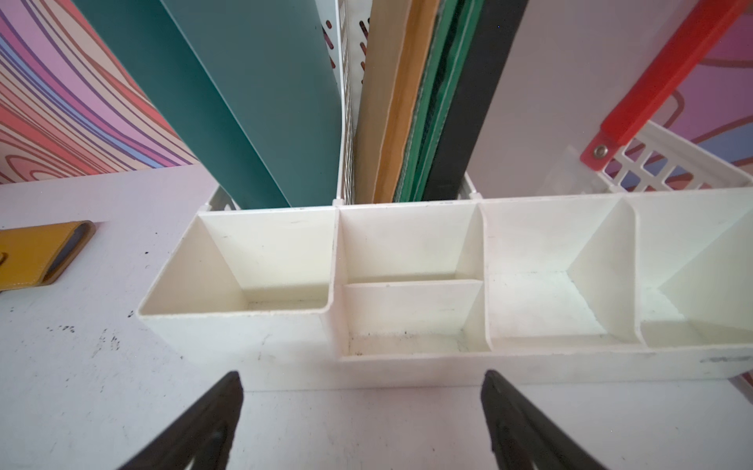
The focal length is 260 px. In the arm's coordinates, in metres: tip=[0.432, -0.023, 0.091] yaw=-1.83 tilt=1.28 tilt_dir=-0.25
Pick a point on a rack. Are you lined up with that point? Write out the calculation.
Rack: pixel (407, 366)
Where the gripper would land, going straight down: (367, 440)
Gap right in the picture ≈ 0.022 m
Gap up in the picture ≈ 0.026 m
Picture right, in the arm's axes = (cos(yaw), sin(yaw)) = (cos(-1.83), sin(-1.83)) = (-0.256, -0.967)
Picture up, in the arm's axes = (-sin(yaw), cos(yaw)) = (0.967, -0.256)
Move = gap right × picture right + gap up × picture up = 0.022 × (-0.256, -0.967) + 0.026 × (0.967, -0.256) = (0.020, -0.028) m
New position = tip + move = (0.432, -0.023) + (0.020, -0.028) = (0.452, -0.051) m
Distance to move = √(0.020² + (-0.028)²) = 0.034 m
Lined up (within 0.02 m)? 0.034 ≥ 0.02, so no
